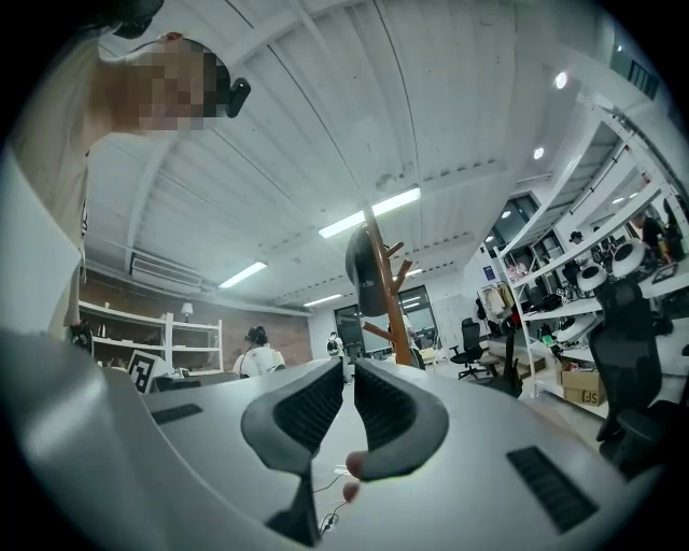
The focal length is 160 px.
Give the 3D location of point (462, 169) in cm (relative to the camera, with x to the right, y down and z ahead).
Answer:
(140.4, -135.0, 156.6)

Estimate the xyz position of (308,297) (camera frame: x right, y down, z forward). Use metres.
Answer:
(-1.210, 0.596, 4.604)

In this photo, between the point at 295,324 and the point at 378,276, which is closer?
the point at 378,276

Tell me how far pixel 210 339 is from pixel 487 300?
7.261 metres

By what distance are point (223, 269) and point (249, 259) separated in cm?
69.2

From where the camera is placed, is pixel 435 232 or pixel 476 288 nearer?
pixel 435 232

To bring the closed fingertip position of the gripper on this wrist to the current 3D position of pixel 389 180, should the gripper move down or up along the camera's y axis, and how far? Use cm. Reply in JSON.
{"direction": "up", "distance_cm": 87.6}

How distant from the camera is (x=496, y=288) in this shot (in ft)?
12.513

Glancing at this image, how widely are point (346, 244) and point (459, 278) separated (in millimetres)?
4033

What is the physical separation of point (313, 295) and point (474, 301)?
4.795 meters

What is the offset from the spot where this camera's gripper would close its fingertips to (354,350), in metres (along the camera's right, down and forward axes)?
(0.172, 2.569, 5.402)

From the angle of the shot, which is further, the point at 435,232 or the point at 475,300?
the point at 475,300

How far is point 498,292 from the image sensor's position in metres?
3.747

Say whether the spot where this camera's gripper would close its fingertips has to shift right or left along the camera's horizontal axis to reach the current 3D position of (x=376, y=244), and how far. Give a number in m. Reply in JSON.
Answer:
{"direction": "right", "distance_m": 0.077}

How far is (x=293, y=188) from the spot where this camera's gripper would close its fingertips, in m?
1.888

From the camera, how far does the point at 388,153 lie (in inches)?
53.63

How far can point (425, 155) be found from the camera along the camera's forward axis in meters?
1.399

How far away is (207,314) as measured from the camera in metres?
2.968

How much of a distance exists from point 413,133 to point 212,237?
9.127 ft

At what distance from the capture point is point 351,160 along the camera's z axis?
55.23 inches

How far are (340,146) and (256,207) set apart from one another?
115.9cm

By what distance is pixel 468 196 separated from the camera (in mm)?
2019

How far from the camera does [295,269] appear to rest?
324.5 cm

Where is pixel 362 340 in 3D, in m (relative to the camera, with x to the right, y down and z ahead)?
(0.430, 2.252, 5.513)

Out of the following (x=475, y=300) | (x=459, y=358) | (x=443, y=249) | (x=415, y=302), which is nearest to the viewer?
(x=459, y=358)

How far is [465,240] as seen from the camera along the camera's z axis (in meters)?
3.136

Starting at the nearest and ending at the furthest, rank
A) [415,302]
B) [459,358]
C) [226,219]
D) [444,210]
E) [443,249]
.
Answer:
[226,219] → [444,210] → [459,358] → [443,249] → [415,302]
